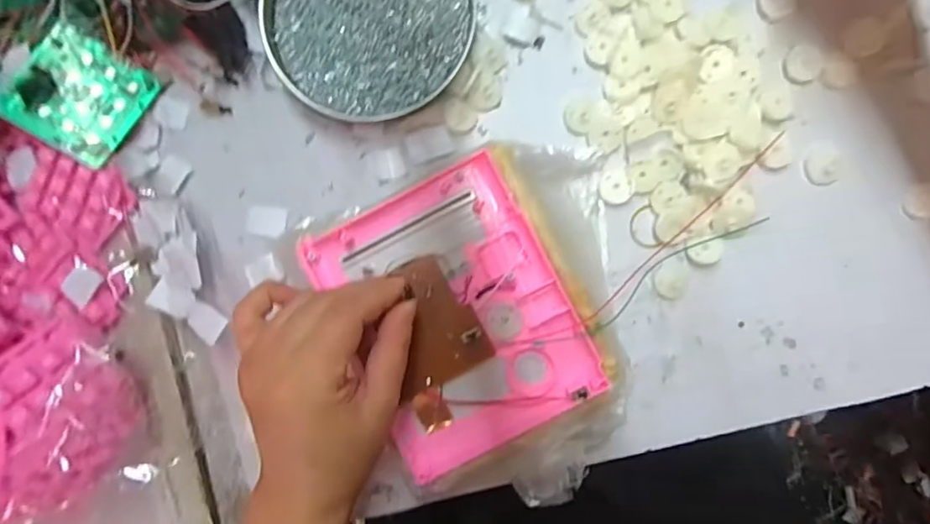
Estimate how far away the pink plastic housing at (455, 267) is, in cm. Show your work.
Opposite edges: (392, 197), (523, 449)
Physical size ≈ 17.5 cm
Size in pixels = √((523 - 392)² + (449 - 197)²) = 284 px
Focal length ≈ 550 px
Distance = focal length × physical size / size in pixels = 550 × 17.5 / 284 = 33.9 cm
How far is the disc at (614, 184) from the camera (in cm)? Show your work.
Opposite edges: (616, 168), (616, 205)
Physical size ≈ 2.5 cm
Size in pixels = 205 - 168 = 37 px
Distance = focal length × physical size / size in pixels = 550 × 2.5 / 37 = 37.2 cm
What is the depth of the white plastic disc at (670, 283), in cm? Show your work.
Opposite edges: (670, 261), (670, 300)
Physical size ≈ 2.6 cm
Size in pixels = 300 - 261 = 39 px
Distance = focal length × physical size / size in pixels = 550 × 2.6 / 39 = 36.7 cm
